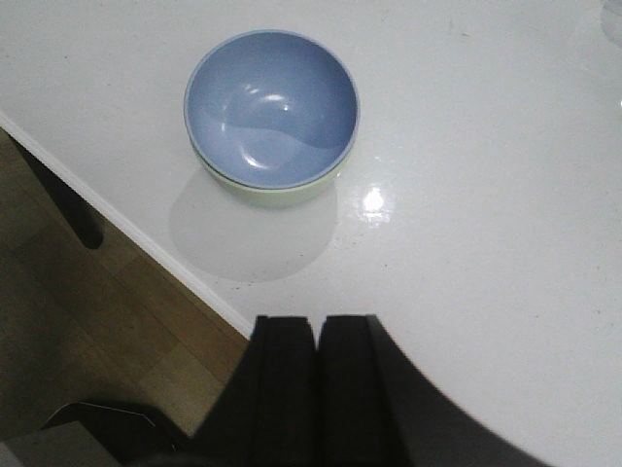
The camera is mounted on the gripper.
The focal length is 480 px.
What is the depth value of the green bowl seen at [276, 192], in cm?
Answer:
34.5 centimeters.
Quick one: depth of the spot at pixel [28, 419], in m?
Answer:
1.014 meters.
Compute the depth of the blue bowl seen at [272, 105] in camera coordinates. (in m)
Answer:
0.426 meters.
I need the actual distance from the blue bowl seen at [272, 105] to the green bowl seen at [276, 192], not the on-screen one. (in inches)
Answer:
4.5 inches.
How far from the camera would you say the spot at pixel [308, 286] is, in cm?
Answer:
37.5 centimeters.
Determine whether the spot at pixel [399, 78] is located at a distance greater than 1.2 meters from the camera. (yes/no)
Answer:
No.
